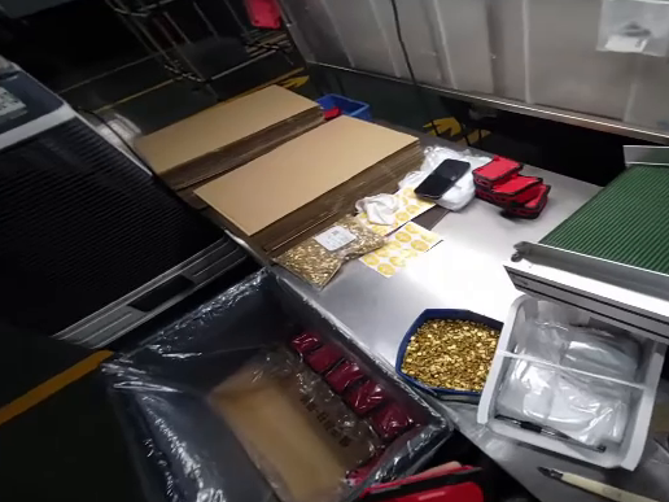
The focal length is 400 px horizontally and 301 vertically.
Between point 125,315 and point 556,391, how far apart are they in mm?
1291

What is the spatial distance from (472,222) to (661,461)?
25.78 inches

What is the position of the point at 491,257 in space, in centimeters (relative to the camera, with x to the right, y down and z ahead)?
(35.5, 1.9, 85.5)

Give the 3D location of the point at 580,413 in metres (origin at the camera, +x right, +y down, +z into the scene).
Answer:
(0.339, 0.301, 0.491)

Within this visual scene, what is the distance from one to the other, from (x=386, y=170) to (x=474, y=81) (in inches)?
12.96

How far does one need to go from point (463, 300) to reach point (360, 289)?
0.225 meters

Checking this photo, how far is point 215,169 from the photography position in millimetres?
1196

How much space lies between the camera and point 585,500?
17.77 inches

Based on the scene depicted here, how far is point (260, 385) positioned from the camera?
97.0 cm

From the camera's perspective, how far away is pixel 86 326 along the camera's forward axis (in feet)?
4.554

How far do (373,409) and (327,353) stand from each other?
189 mm

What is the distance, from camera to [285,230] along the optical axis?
37.43 inches

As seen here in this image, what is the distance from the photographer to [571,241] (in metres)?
0.552

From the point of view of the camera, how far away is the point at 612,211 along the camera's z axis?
547mm

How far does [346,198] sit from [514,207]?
38.7 centimetres

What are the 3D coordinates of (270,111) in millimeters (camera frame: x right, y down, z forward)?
(-171, -535, 1254)

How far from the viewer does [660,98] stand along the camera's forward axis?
0.579m

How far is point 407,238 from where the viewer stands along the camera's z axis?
0.900m
